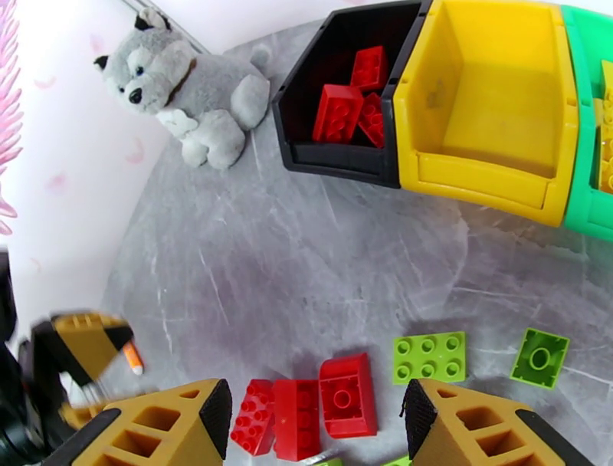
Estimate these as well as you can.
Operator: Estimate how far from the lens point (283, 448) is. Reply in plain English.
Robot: Point (283, 448) sits about 0.193m away.
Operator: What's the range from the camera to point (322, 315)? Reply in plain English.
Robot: I'd estimate 0.256m.
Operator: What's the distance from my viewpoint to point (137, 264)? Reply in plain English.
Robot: Somewhere near 0.457m.
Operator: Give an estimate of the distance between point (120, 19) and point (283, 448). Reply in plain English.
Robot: My estimate is 0.764m.
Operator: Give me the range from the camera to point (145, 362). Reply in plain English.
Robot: Somewhere near 0.362m.
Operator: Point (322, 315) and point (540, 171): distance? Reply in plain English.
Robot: Around 0.208m, point to point.
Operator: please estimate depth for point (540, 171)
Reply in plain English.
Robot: The depth is 0.194m.
